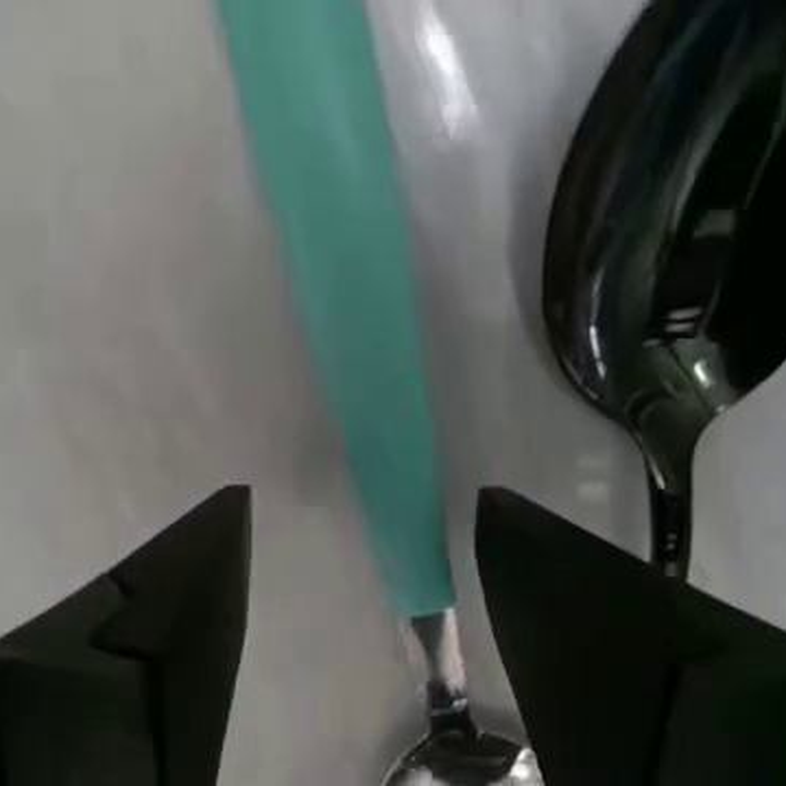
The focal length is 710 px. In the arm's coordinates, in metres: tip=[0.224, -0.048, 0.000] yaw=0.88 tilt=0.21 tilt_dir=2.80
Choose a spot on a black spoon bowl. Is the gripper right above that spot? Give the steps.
Black spoon bowl: at (719, 199)
Where the gripper would land: (367, 500)
Offset right in the picture ≈ 0.047 m
Offset up in the picture ≈ 0.047 m
Picture right, in the arm's axes = (cos(yaw), sin(yaw)) = (cos(0.88), sin(0.88)) = (0.637, 0.771)
Picture up, in the arm's axes = (-sin(yaw), cos(yaw)) = (-0.771, 0.637)
Move = offset right · picture right + offset up · picture up = 0.047 · (0.637, 0.771) + 0.047 · (-0.771, 0.637) = (-0.006, 0.066) m
Goal = tip + move = (0.224, -0.048) + (-0.006, 0.066) = (0.218, 0.018) m
Length of the move = √((-0.006)² + 0.066²) = 0.066 m
Lined up (within 0.02 m)? 0.066 ≥ 0.02, so no
